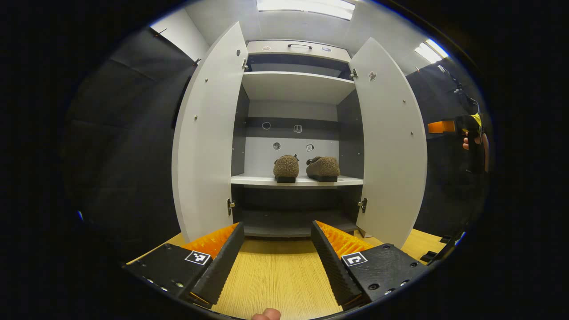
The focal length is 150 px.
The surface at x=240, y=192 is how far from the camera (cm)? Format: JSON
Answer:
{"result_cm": 62.0}
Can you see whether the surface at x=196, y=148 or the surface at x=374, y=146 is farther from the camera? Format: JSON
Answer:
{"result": "surface at x=374, y=146"}
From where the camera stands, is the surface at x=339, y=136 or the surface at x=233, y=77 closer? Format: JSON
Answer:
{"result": "surface at x=233, y=77"}
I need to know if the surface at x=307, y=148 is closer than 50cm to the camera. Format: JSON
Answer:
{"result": false}
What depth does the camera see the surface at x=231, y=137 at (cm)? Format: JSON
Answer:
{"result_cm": 43.1}
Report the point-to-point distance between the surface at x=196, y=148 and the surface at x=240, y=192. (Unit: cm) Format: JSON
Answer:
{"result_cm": 43.9}
